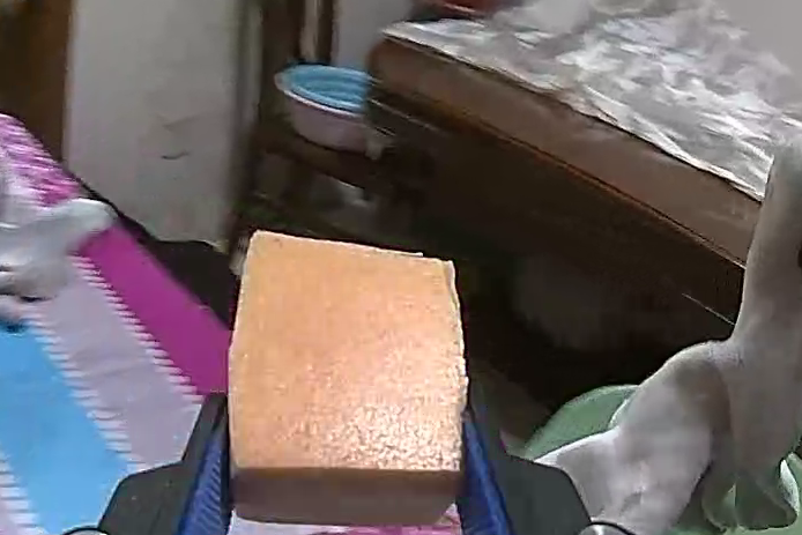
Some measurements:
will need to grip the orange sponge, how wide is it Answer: 0.037 m
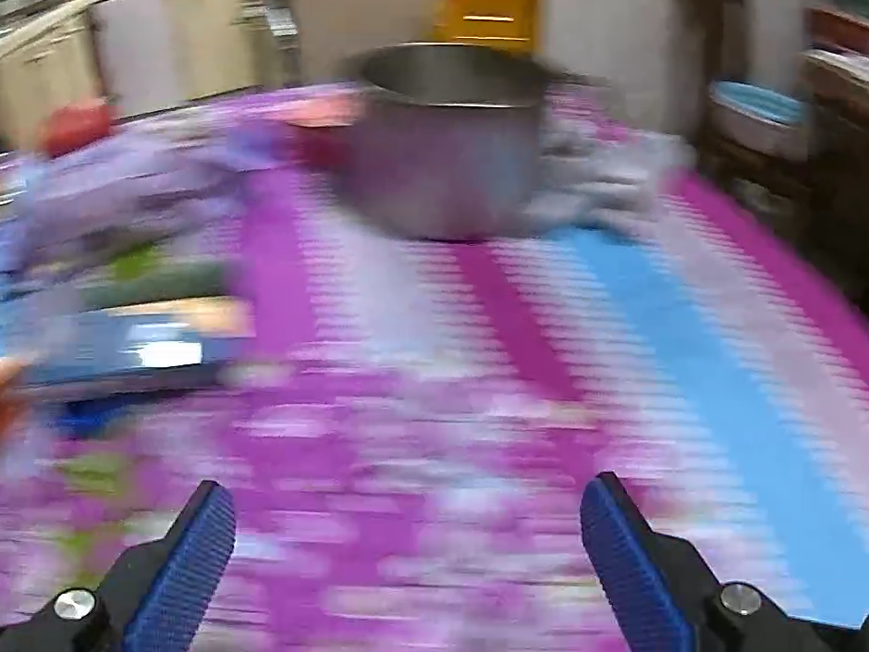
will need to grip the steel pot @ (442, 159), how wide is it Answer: 0.109 m
